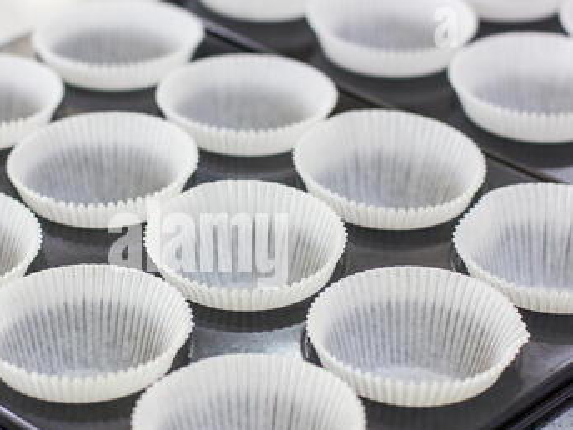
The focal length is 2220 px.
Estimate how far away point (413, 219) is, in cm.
74.4
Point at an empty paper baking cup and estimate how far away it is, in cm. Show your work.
Pixel: (249, 429)
Edge pixels: (132, 429), (363, 427)
Size in pixels = √((363 - 132)² + (429 - 427)²) = 231 px
Physical size ≈ 7.0 cm
Depth = focal length × physical size / size in pixels = 2220 × 7.0 / 231 = 67.3 cm
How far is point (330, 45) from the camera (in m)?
0.851
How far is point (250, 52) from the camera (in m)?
0.867
